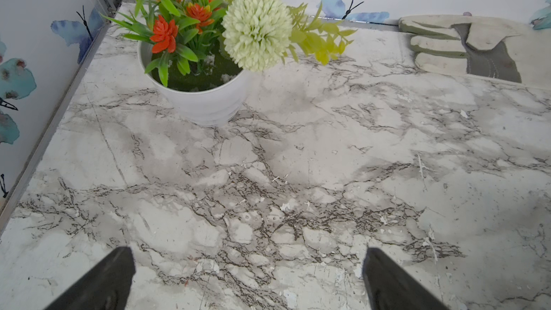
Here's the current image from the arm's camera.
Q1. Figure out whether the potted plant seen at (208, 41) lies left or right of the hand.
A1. left

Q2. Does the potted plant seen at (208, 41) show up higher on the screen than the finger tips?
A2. yes

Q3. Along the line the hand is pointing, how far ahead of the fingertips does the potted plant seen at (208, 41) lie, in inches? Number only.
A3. 7

